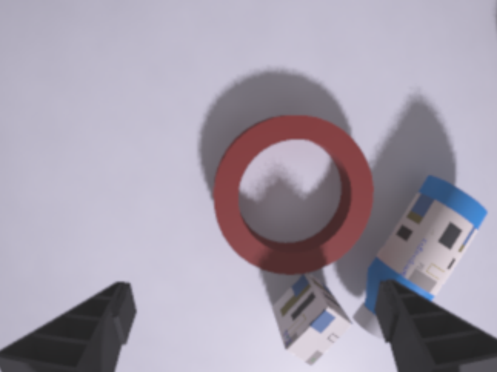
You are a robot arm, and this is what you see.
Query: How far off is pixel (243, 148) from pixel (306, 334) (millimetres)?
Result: 123 millimetres
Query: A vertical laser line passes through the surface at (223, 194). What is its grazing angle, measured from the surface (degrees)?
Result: 90 deg
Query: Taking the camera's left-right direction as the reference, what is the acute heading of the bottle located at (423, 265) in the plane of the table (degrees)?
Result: 57 deg
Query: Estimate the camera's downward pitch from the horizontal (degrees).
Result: 79 deg
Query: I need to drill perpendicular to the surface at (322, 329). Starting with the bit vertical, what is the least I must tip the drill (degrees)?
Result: 0 deg
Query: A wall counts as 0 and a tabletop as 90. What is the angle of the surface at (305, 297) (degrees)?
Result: 0 deg
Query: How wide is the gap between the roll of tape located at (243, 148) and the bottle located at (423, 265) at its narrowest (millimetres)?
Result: 22 millimetres
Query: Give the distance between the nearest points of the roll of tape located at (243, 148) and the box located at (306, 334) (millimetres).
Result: 8 millimetres
